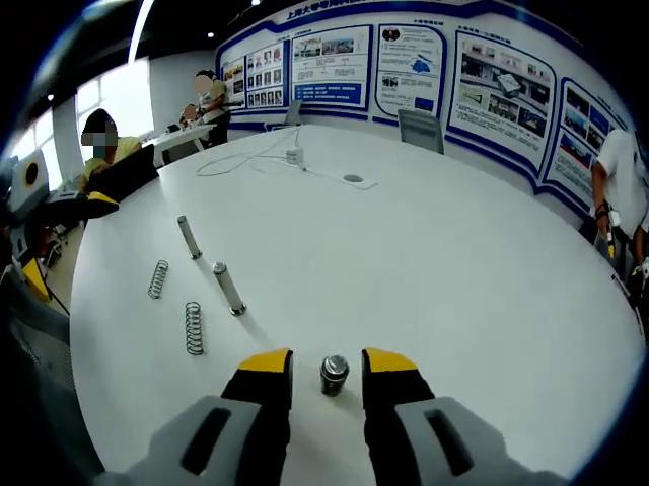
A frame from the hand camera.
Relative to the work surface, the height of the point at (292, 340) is 0.0 cm.
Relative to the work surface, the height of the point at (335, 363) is 5.7 cm.
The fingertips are 3.8 cm off the work surface.
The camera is 16.6 cm above the work surface.
